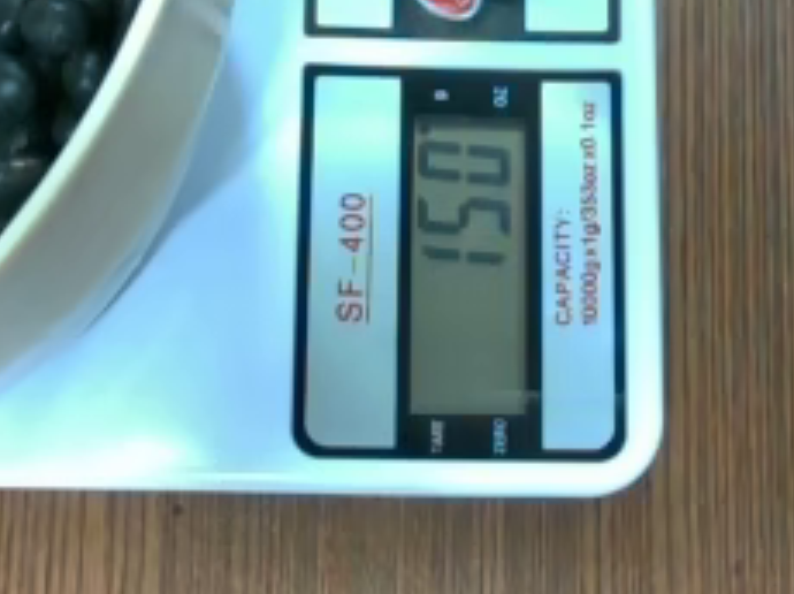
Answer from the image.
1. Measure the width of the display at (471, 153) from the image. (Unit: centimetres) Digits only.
1.9
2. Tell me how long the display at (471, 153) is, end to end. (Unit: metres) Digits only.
0.051
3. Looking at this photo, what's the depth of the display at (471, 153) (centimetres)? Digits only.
19.5
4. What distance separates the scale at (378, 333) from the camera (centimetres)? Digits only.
19.0
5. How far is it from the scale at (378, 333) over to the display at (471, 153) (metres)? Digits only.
0.035
